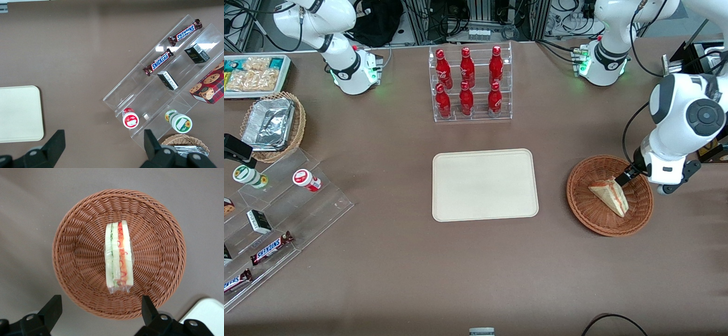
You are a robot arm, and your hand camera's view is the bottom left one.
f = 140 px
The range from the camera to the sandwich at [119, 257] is twenty-four centimetres.
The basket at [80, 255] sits thirty-four centimetres from the camera.
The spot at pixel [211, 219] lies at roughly thirty-two centimetres from the camera.
